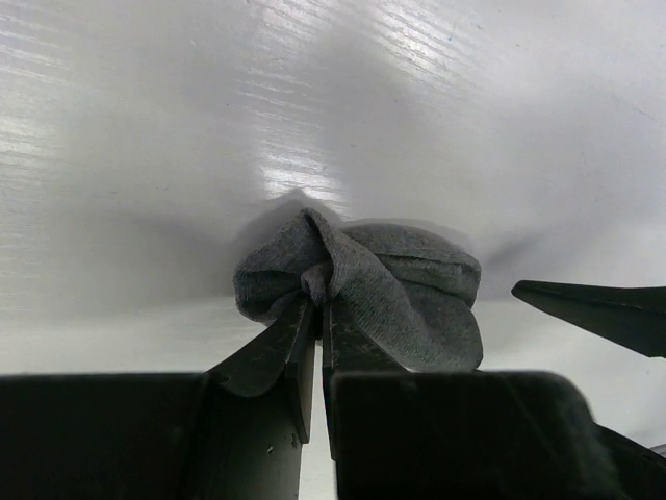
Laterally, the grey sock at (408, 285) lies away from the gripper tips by 4cm to the right.
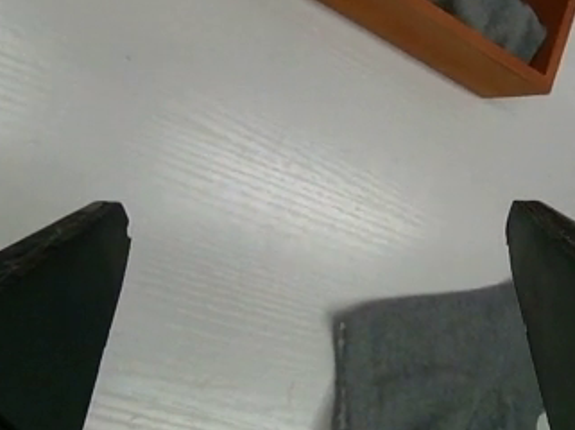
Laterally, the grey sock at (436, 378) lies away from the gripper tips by 5cm to the right.
